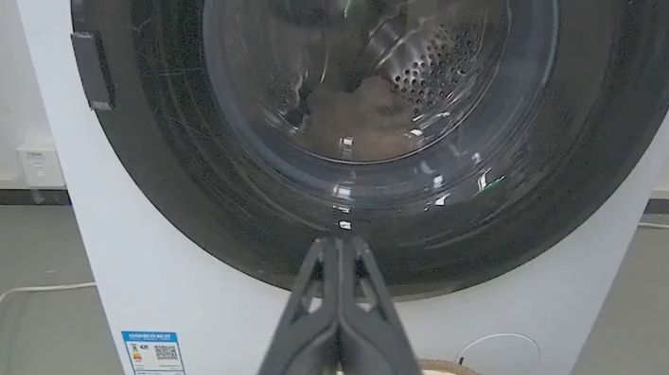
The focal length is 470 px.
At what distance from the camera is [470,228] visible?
1.447 feet

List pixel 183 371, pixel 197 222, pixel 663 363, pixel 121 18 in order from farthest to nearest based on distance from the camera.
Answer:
pixel 663 363 → pixel 183 371 → pixel 197 222 → pixel 121 18

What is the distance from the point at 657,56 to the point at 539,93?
96 millimetres

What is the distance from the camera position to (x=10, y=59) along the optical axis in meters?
0.979

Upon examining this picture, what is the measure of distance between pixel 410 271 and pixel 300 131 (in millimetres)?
183

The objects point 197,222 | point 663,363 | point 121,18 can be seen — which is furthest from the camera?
point 663,363

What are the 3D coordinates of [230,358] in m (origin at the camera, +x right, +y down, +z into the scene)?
(-0.136, 0.225, 0.592)

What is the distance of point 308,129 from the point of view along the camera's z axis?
489 mm

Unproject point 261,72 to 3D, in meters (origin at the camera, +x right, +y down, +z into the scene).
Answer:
(-0.070, -0.109, 0.453)

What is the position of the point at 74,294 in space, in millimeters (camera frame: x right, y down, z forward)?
(-480, 198, 845)

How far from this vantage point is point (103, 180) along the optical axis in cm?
47.0

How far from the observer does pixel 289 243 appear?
18.09 inches

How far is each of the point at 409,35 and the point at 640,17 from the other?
189 mm

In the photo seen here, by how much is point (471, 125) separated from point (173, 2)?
0.983 ft

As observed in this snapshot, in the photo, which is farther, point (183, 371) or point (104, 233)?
point (183, 371)

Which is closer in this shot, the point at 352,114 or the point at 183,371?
the point at 352,114

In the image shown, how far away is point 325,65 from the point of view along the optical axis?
0.461m

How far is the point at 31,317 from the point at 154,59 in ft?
2.097

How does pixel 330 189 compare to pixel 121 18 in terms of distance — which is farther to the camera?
pixel 330 189

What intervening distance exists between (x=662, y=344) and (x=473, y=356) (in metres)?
0.414

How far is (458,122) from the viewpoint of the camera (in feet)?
1.575

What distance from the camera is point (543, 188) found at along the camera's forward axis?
16.54 inches

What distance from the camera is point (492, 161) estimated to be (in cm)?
46.1
